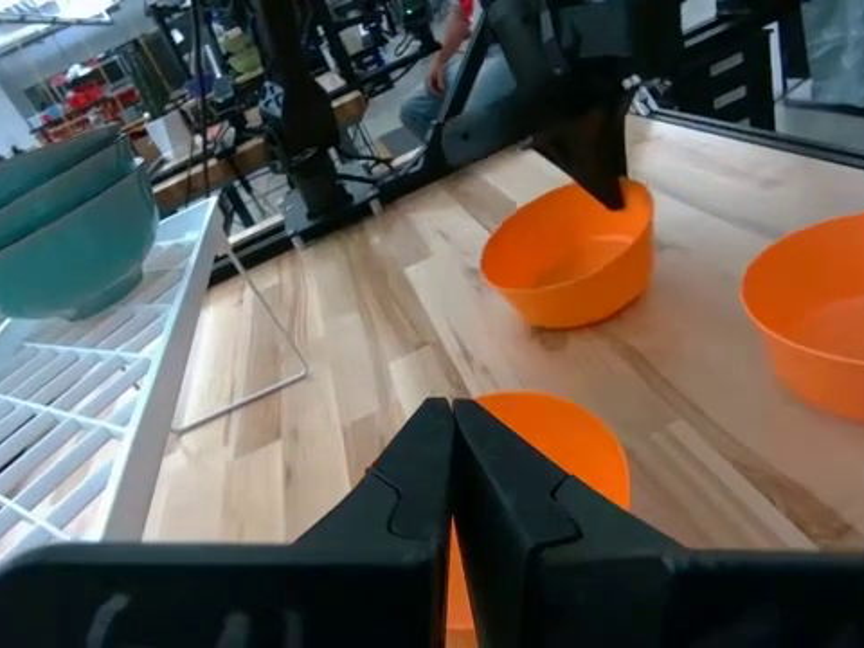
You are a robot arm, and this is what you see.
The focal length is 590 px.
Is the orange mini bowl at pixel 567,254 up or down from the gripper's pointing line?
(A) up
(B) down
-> (B) down
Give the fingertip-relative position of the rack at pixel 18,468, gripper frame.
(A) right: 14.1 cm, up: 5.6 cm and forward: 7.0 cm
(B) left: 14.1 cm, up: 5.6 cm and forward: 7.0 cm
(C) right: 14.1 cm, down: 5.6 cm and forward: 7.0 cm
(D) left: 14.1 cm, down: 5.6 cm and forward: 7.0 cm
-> (D) left: 14.1 cm, down: 5.6 cm and forward: 7.0 cm
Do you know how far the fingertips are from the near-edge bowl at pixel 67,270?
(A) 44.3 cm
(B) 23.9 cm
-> (B) 23.9 cm
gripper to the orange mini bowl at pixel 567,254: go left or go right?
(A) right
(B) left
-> (A) right
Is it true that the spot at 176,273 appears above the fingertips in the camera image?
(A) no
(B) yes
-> (B) yes
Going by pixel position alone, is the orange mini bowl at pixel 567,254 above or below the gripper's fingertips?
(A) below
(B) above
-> (B) above
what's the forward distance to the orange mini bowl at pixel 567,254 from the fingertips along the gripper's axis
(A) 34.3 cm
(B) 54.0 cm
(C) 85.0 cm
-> (A) 34.3 cm
